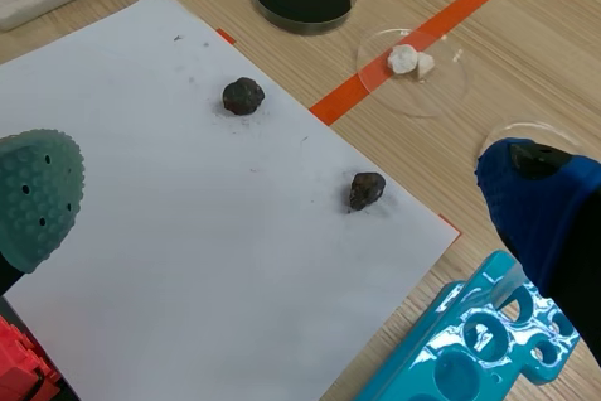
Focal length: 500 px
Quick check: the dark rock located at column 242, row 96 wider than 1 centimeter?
yes
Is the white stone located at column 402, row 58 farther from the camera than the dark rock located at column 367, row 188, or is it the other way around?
white stone
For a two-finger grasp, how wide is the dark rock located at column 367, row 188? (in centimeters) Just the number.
2.0
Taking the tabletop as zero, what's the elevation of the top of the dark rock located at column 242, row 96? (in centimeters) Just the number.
2.0
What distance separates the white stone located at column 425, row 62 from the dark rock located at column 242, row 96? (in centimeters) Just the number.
14.5
